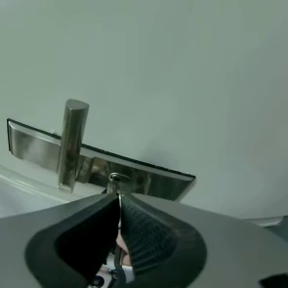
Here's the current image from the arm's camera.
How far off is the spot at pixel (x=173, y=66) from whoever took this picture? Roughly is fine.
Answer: 16cm
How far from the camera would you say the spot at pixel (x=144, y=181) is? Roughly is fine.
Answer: 25cm
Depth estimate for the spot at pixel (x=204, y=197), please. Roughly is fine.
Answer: 31cm
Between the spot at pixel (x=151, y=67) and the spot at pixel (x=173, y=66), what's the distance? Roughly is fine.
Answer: 3cm
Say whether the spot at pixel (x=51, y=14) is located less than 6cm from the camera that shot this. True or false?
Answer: false
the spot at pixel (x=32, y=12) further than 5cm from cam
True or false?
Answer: true
